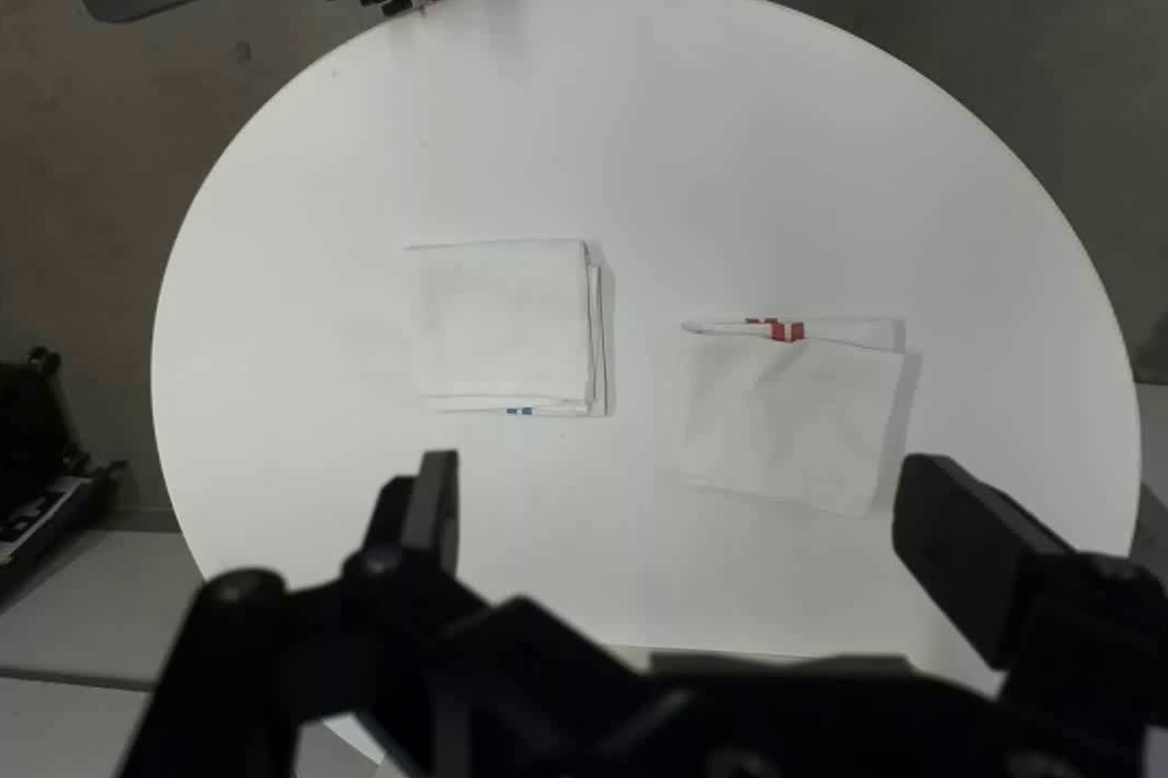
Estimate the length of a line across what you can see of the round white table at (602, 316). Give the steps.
Actual size ~ 83.9 cm
Endpoints: (165, 271), (1130, 372)
Size in the image = sqrt((1130 - 165)**2 + (372 - 271)**2) = 970 px
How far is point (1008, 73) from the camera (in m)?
1.17
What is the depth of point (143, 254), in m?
1.77
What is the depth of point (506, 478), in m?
0.78
